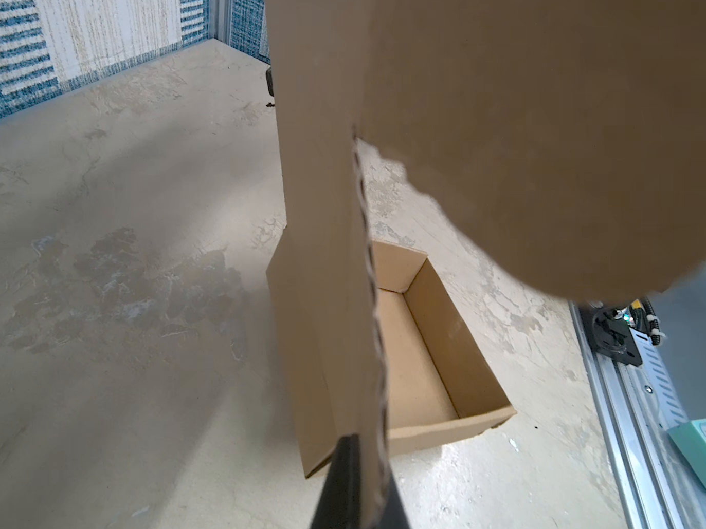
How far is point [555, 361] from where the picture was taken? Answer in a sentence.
The camera is 40.8 cm from point [555, 361].

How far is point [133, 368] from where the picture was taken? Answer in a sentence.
The camera is 26.3 cm from point [133, 368].

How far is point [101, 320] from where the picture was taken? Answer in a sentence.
The camera is 27.8 cm from point [101, 320].

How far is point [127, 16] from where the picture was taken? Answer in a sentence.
The camera is 51.2 cm from point [127, 16].

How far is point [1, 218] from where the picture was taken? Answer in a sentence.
The camera is 30.6 cm from point [1, 218].

